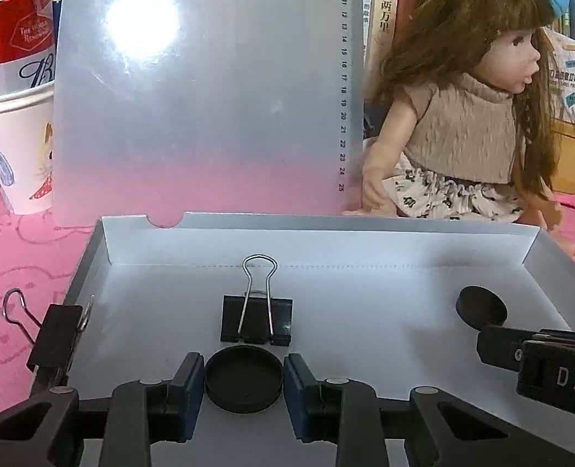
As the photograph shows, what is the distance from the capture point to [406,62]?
0.278 metres

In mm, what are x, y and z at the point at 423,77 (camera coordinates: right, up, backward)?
(103, 118, -281)

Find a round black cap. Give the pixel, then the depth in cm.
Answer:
[243,380], 16.4 cm

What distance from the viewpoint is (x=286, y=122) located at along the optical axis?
0.948 ft

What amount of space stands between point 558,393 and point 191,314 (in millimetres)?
167

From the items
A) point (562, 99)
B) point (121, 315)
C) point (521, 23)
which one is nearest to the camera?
point (121, 315)

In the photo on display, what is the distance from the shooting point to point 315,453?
0.145 metres

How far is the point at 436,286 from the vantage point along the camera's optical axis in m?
0.240

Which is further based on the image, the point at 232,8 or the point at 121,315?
the point at 232,8

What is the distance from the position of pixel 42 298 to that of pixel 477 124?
1.056 feet

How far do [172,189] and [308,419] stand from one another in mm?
216

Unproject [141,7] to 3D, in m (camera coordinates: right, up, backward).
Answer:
(-0.098, 0.163, -0.246)

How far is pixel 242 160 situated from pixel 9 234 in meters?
0.178

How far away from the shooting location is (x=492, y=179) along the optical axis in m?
0.305

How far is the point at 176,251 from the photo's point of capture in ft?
0.731

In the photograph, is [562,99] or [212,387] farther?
[562,99]

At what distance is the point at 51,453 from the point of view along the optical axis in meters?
0.058

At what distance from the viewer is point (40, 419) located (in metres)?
0.072
